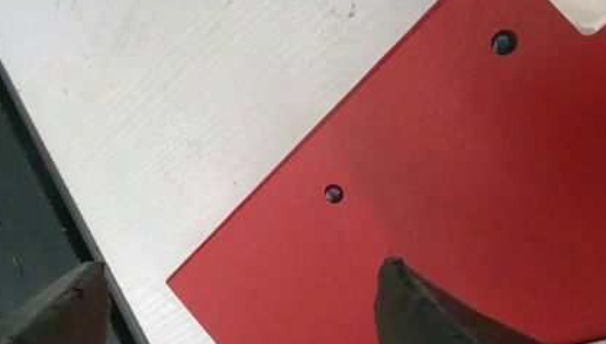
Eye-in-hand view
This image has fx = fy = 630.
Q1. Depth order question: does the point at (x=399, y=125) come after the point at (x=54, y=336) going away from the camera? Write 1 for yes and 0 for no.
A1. 1

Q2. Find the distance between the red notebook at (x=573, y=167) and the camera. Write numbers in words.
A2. twenty-one centimetres

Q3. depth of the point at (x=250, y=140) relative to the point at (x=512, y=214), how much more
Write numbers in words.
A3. seven centimetres

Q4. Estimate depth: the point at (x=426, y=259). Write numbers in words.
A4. twenty-four centimetres

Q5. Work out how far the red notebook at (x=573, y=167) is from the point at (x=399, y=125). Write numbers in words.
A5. six centimetres

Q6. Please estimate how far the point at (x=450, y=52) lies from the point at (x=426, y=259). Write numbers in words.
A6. eight centimetres

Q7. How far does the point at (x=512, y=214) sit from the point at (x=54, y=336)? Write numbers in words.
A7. seventeen centimetres

